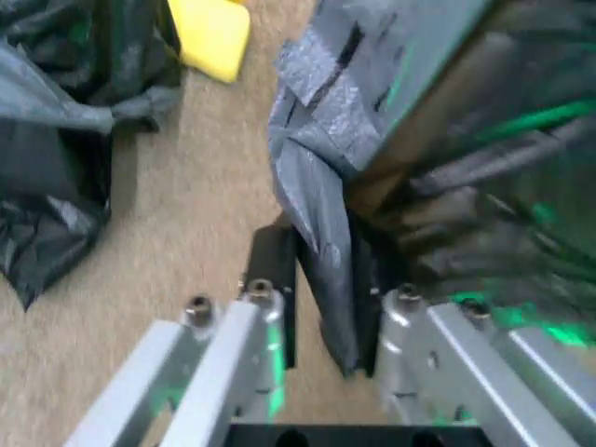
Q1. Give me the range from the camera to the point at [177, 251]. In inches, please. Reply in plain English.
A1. The camera sees the point at [177, 251] at a depth of 12.9 in.

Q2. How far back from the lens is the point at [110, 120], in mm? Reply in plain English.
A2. The z-distance from the camera to the point at [110, 120] is 244 mm.

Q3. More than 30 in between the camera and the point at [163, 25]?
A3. No

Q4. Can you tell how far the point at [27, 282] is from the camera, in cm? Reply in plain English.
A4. From the lens, the point at [27, 282] is about 28.2 cm away.

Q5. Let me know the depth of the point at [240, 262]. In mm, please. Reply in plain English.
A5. From where the picture was taken, the point at [240, 262] is about 331 mm away.

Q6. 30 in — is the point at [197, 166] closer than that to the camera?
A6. Yes

